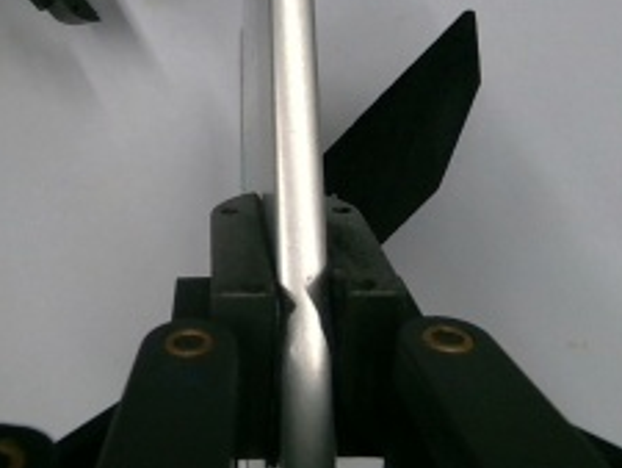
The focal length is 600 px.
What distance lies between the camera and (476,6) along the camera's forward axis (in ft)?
0.965

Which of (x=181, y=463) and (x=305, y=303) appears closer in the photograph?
(x=181, y=463)

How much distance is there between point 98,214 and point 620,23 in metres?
0.262

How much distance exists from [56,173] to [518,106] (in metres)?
0.219

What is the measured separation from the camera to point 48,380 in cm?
25.9

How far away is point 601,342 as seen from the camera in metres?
0.277

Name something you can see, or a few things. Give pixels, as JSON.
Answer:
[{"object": "black stand leg", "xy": [410, 139]}]

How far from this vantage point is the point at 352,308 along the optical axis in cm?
7.9

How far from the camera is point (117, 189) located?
0.274 meters

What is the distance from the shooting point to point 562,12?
29.7 centimetres

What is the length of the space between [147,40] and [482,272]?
0.628 ft

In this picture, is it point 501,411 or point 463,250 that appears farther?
point 463,250

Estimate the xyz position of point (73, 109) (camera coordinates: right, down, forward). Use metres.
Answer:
(-0.116, -0.061, 0.278)

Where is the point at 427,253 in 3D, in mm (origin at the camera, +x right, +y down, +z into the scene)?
(50, 8, 277)

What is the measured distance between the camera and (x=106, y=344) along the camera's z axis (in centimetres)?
26.3

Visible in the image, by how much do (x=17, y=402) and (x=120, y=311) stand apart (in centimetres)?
6.0

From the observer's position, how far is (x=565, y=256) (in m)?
0.281

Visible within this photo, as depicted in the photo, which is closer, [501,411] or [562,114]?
[501,411]
